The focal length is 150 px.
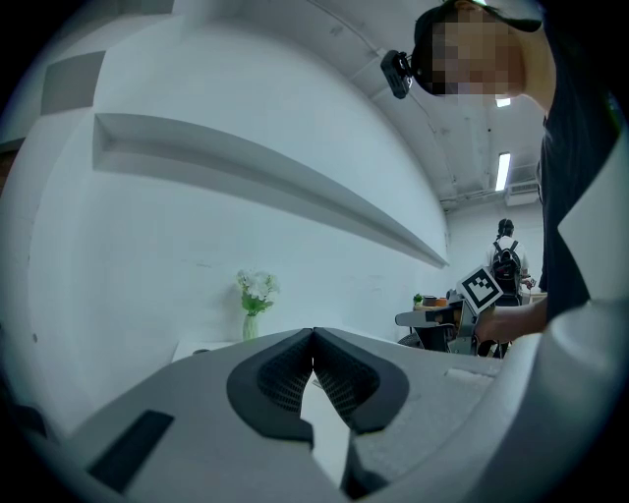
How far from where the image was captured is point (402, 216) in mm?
1101

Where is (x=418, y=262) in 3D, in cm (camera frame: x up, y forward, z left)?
(-12.4, 167.8, -133.9)

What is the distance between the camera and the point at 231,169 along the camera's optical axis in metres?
0.537

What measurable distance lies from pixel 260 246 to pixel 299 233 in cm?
19.8

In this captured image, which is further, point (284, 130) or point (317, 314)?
point (317, 314)

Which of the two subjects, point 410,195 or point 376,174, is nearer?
point 376,174

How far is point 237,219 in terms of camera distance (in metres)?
0.547

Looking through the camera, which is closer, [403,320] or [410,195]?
[403,320]

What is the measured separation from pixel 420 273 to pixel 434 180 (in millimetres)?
2081

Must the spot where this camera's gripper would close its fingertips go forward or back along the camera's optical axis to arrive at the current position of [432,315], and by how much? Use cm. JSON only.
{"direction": "forward", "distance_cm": 9.6}

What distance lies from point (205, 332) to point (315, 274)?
542 millimetres

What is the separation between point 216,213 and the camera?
0.501 metres

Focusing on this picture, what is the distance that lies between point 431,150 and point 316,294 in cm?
282.2

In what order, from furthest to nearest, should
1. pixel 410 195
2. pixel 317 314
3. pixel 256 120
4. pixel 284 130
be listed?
pixel 410 195 > pixel 317 314 > pixel 284 130 > pixel 256 120

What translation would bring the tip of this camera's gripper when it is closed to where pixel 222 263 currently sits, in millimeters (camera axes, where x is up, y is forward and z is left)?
(14, 394, 348)

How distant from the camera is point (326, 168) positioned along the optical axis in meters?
0.636

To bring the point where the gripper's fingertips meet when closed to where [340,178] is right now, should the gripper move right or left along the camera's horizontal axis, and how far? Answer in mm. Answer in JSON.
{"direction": "right", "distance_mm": 125}

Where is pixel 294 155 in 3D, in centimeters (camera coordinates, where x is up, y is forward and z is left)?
(39.6, 53.6, 7.8)

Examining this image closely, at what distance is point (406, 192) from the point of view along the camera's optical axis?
1.267 meters

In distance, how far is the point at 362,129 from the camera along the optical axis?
3.030 ft

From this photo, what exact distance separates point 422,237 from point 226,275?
178.4cm

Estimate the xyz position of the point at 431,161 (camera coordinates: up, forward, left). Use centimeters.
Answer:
(158.2, 192.0, -203.6)

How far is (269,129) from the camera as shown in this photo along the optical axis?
1.575 feet

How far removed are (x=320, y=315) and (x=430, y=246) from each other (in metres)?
1.809

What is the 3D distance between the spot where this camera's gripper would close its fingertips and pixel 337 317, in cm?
77.7

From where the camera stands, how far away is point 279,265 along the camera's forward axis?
2.091ft

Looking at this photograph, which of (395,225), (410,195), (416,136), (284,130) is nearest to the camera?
(284,130)
